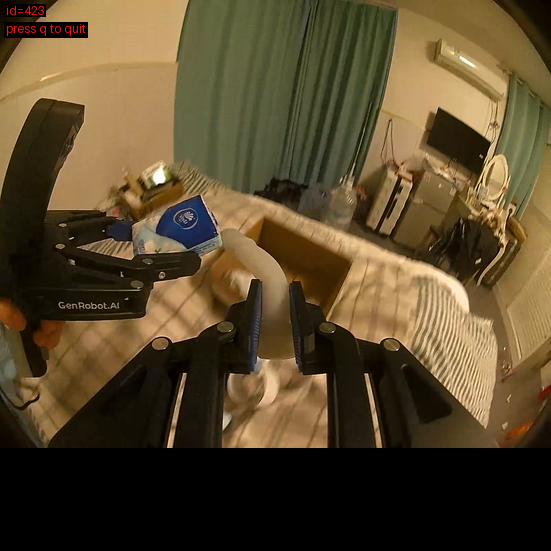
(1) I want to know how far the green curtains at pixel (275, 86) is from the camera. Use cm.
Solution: 153.3 cm.
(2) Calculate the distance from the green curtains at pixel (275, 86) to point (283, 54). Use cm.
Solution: 32.2 cm.
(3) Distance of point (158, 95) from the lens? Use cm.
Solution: 63.2 cm.
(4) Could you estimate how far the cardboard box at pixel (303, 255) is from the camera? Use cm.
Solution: 46.6 cm.
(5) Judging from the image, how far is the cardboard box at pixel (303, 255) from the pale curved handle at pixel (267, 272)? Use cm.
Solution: 35.2 cm.
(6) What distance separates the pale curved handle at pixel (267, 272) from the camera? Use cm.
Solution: 12.1 cm.
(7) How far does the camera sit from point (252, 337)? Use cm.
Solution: 7.2 cm.
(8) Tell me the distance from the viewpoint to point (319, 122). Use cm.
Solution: 201.4 cm.
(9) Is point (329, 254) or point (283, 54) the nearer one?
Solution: Point (329, 254).
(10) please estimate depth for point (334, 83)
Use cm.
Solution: 170.2 cm.
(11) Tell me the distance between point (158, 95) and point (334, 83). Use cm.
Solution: 177.3 cm.
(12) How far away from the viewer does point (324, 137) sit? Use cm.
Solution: 205.1 cm.
